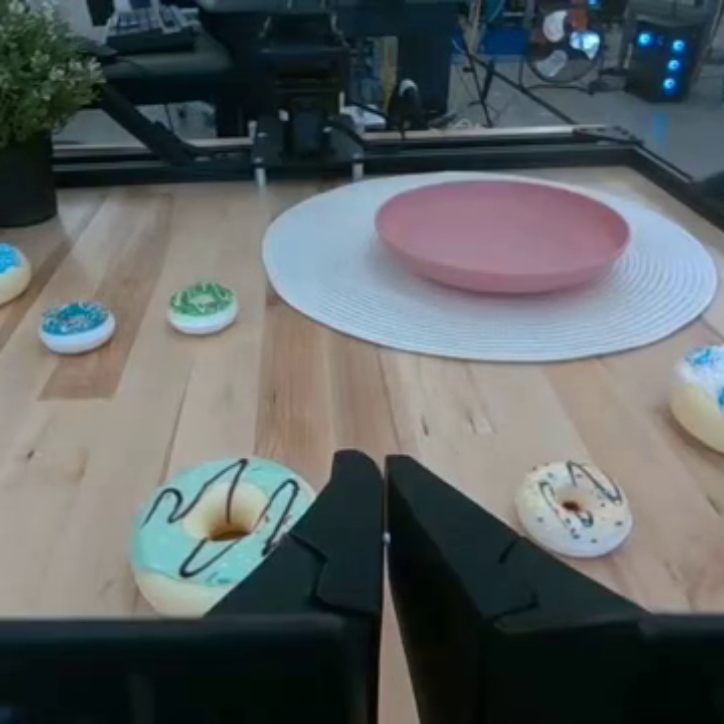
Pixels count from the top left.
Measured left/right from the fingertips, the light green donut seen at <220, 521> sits 5.2 cm to the left.
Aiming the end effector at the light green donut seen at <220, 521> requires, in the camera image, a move down.
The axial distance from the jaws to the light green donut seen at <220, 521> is 13.8 cm.
